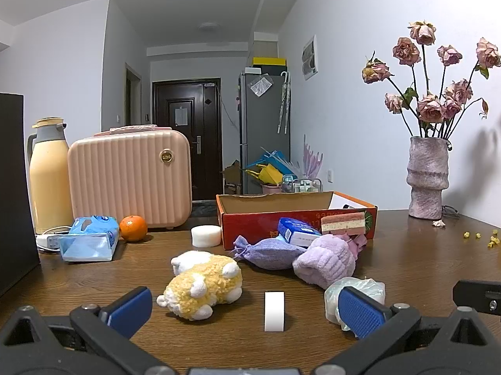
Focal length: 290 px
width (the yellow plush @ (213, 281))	5.3 cm.
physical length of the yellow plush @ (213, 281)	9.6 cm.
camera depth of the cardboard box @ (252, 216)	54.1 cm.
